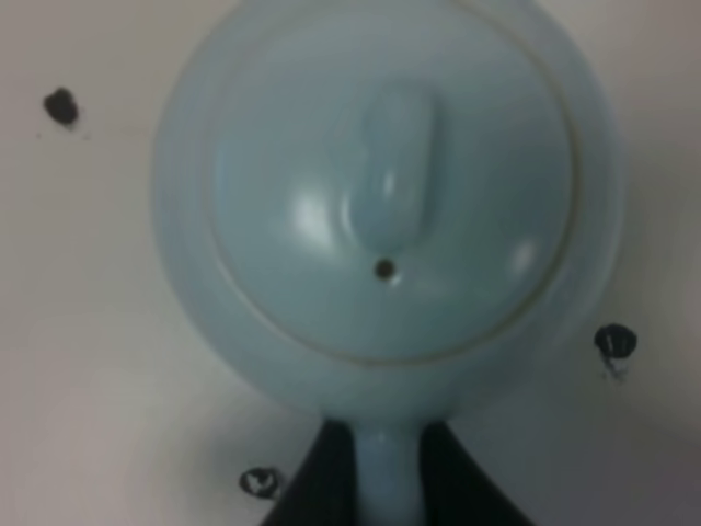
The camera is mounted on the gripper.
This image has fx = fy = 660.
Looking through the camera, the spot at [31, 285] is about 0.177m away.
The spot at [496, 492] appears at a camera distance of 0.085m.
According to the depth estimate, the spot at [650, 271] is 0.177m from the camera.
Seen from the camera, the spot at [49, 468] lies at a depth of 0.173m.
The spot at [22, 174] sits 0.180m from the camera.
